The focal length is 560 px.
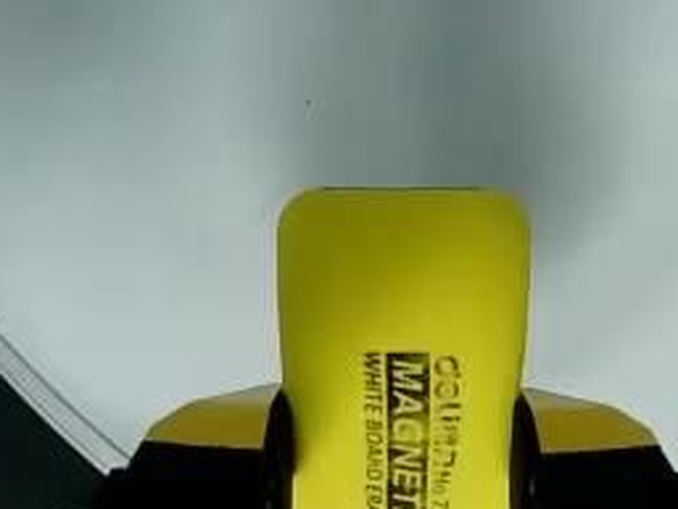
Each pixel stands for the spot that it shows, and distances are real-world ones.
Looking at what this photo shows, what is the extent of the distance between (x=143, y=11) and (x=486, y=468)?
0.191 meters

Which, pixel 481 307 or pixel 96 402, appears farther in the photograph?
pixel 96 402

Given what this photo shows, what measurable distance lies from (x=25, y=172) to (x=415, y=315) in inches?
7.30

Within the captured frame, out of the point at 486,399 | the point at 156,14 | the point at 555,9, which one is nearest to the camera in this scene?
the point at 486,399

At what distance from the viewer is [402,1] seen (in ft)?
0.568

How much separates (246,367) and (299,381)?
0.331 ft

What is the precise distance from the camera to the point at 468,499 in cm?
9.7

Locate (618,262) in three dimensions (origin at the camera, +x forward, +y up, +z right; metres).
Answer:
(0.171, -0.005, 0.093)

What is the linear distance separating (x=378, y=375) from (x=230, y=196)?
0.110 meters

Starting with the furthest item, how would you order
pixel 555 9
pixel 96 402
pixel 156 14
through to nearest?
pixel 96 402, pixel 156 14, pixel 555 9

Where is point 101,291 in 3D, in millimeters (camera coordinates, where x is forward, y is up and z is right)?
(205, -17, -93)

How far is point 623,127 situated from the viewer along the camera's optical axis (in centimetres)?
16.5

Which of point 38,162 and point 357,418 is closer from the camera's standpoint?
point 357,418

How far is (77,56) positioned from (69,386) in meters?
0.135

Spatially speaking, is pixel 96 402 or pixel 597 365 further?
pixel 96 402

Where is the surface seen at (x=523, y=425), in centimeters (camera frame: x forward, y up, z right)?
(9.3, -3.2, 3.2)

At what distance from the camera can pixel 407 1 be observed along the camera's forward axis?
0.567ft

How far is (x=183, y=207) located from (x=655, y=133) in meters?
0.168

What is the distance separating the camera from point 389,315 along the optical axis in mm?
101

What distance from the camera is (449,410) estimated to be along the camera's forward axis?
9.8cm

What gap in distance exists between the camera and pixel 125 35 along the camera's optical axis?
0.192 metres

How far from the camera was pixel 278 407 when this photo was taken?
9.9 cm

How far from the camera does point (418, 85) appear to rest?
17.6cm
